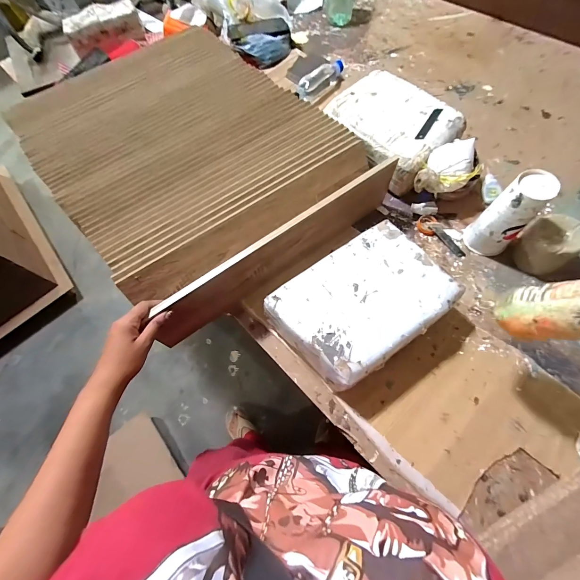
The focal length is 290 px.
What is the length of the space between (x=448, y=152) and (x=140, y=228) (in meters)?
0.637

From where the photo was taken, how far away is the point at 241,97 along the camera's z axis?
697 mm

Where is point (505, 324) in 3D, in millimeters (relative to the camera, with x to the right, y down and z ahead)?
(290, 47, 396)

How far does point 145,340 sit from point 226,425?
1019 millimetres

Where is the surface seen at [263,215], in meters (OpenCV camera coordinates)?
(-0.052, -0.147, 0.580)

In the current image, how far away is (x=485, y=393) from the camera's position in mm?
517

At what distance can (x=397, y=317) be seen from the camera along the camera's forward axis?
47.4cm

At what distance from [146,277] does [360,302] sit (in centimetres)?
37.7

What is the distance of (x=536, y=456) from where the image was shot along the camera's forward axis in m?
0.477

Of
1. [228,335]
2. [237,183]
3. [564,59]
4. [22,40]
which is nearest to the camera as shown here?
[237,183]

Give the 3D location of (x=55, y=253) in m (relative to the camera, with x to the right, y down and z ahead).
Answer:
(-1.347, -0.207, 1.690)

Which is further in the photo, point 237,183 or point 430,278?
point 237,183

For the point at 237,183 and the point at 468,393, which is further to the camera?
the point at 237,183

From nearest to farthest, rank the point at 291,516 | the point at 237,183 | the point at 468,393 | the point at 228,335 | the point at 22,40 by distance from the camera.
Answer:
the point at 291,516, the point at 468,393, the point at 237,183, the point at 22,40, the point at 228,335

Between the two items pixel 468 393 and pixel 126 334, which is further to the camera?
pixel 468 393

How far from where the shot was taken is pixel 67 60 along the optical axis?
1.070 meters

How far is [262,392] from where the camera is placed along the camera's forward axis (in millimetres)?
1315

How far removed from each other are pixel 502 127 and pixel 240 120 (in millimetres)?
657

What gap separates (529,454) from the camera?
47.4 cm

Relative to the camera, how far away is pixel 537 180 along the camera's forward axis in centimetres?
48.8

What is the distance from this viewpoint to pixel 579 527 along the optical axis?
0.397 m

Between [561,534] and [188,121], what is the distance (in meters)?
0.968

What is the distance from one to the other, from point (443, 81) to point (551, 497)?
3.175 ft
